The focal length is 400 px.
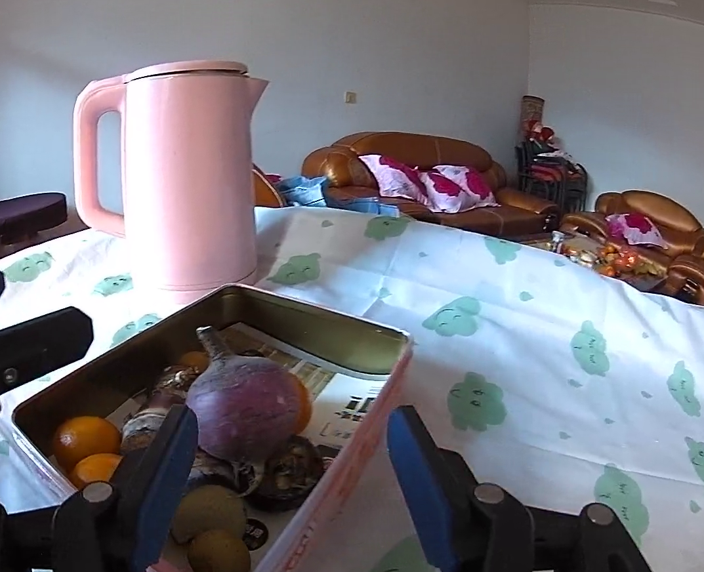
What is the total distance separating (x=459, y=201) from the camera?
2.708 m

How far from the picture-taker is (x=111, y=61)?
1.766 meters

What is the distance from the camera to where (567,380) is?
30.4 centimetres

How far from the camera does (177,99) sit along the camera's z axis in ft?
0.973

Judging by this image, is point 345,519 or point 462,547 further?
point 345,519

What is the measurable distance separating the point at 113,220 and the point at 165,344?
0.204 meters

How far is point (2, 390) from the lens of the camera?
78mm

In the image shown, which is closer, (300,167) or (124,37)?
(124,37)

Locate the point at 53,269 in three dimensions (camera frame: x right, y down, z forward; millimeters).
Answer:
(-337, -24, 368)

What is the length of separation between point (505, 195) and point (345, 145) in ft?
4.962

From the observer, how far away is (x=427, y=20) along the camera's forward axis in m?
2.954

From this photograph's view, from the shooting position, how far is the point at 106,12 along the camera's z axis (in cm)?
161.6

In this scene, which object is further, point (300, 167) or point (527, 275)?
point (300, 167)

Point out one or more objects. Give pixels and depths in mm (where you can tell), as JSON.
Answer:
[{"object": "tall pink kettle", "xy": [187, 185], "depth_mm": 330}, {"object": "pink-sided metal tin", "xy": [345, 487]}, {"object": "purple round fruit", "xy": [245, 407], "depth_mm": 152}]

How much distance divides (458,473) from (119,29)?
103.22 inches

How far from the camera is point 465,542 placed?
67 millimetres

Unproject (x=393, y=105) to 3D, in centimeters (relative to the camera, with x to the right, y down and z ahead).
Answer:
(38.1, -146.7, 306.3)

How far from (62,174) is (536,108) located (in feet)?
15.088
